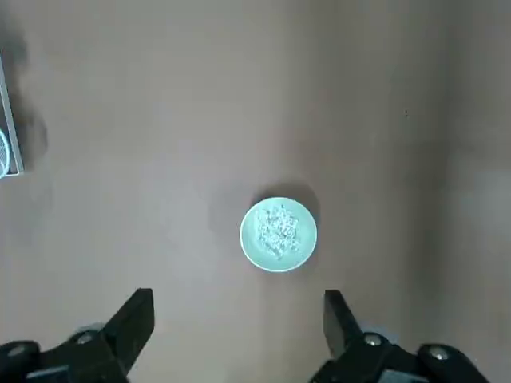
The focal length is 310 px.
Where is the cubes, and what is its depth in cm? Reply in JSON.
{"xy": [279, 230], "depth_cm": 57.6}
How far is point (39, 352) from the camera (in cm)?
10.1
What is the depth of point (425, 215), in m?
0.589
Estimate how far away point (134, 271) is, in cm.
60.2
